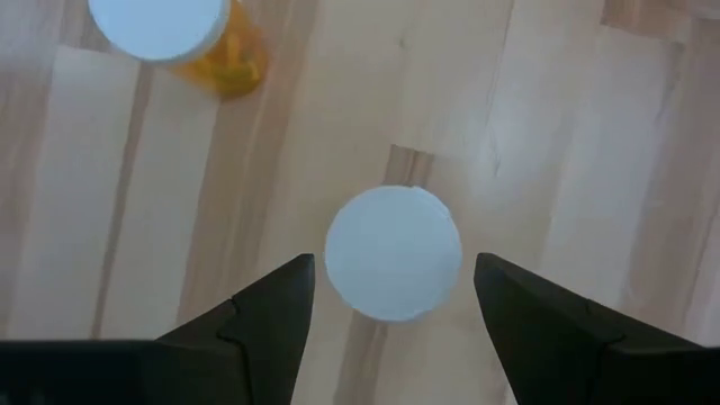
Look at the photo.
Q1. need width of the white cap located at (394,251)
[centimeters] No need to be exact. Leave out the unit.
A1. 4

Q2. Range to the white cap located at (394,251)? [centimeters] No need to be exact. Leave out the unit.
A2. 12

